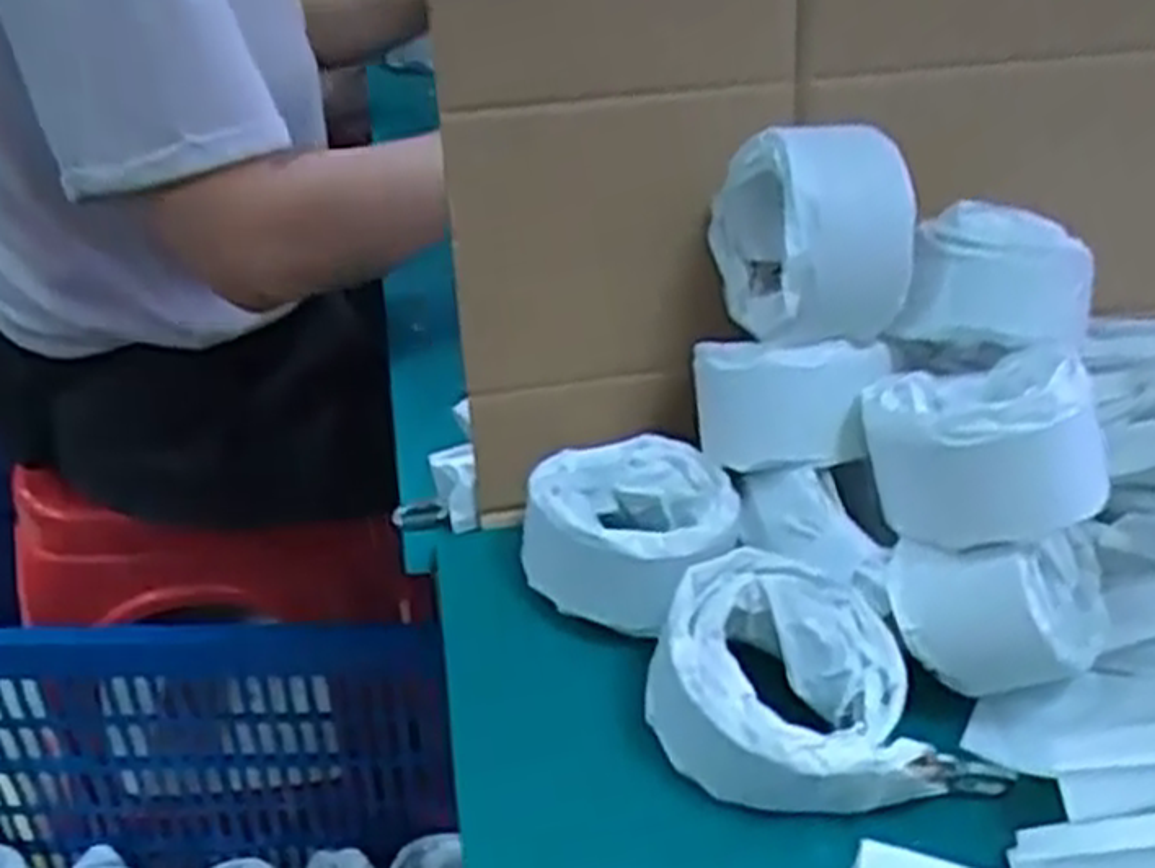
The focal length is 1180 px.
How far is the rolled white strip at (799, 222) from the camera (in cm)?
50.7
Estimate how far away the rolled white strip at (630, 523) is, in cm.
52.6
